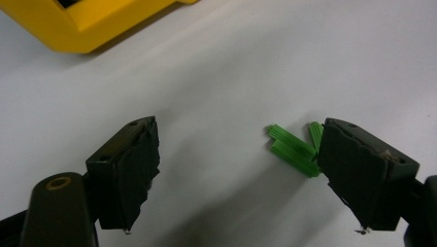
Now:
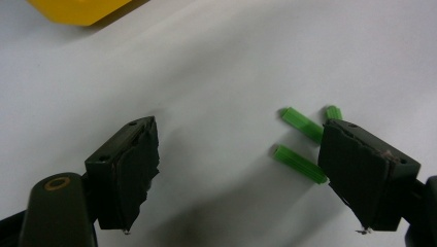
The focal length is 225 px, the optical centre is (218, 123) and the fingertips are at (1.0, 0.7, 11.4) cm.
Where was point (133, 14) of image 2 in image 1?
[132, 39]
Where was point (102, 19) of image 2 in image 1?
[100, 46]
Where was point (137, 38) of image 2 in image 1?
[134, 61]
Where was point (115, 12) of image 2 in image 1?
[113, 39]
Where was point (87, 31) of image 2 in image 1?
[86, 57]
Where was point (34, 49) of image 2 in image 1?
[35, 76]
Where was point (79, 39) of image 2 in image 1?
[79, 65]
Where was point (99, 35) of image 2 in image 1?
[98, 60]
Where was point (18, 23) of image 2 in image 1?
[20, 52]
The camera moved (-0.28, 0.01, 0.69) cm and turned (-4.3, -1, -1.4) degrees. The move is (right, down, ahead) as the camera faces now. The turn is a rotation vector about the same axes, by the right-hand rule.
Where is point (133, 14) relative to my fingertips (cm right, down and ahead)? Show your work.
In image 1: (132, 39)
Lens distortion: small
With the camera's turn undone = (132, 39) rotated by (4.3, 1, 1.4) degrees = (136, 18)
Parallax in y = 18 − 14 = 4 px, too small to triangulate
Estimated depth ≈ 12.1 cm
Right of the camera = (x − centre x) × depth / focal length = (133 − 218) × 12.1 / 225 = -4.6 cm
Down from the camera = (y − centre y) × depth / focal length = (14 − 123) × 12.1 / 225 = -5.9 cm
Offset = (right, down, depth) − fingertips = (-4.6, -5.9, 12.1) − (1.0, 0.7, 11.4) = (-5.6, -6.6, 0.7) cm
Between the fingers? no
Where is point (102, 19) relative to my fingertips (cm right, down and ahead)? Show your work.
In image 1: (100, 46)
Lens distortion: small
With the camera's turn undone = (100, 46) rotated by (4.3, 1, 1.4) degrees = (104, 24)
Parallax in y = 24 − 19 = 5 px, too small to triangulate
Estimated depth ≈ 12.1 cm
Right of the camera = (x − centre x) × depth / focal length = (102 − 218) × 12.1 / 225 = -6.2 cm
Down from the camera = (y − centre y) × depth / focal length = (19 − 123) × 12.1 / 225 = -5.6 cm
Offset = (right, down, depth) − fingertips = (-6.2, -5.6, 12.1) − (1.0, 0.7, 11.4) = (-7.2, -6.3, 0.7) cm
Between the fingers? no
